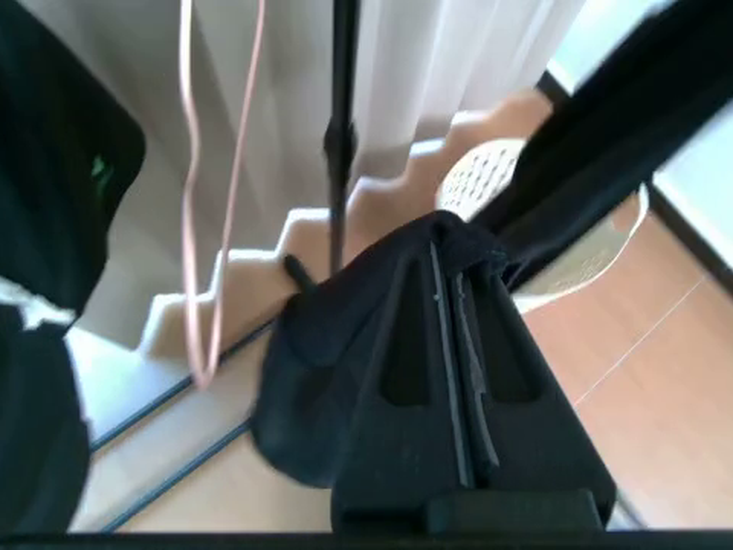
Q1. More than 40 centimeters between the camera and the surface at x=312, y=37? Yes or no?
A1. Yes

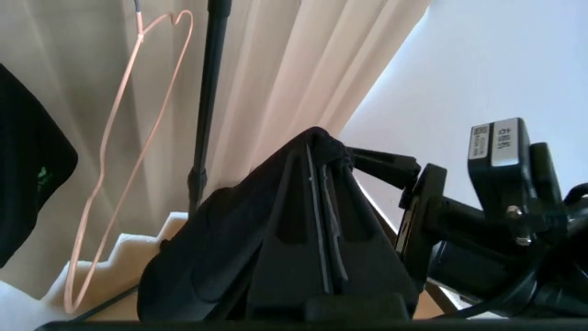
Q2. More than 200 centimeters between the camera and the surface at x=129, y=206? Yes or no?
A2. No

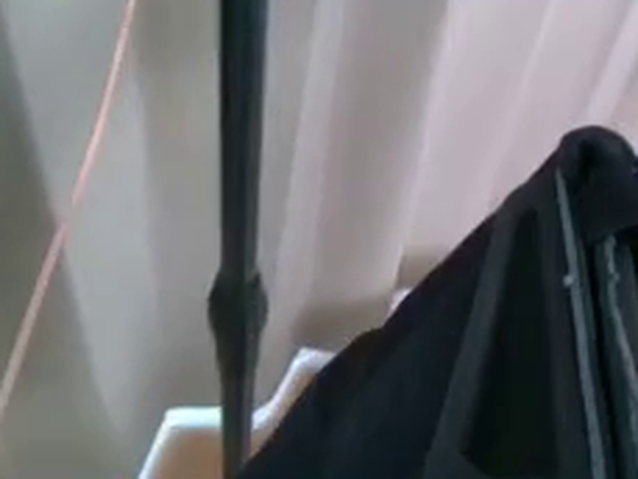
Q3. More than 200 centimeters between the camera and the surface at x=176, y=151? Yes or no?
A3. No

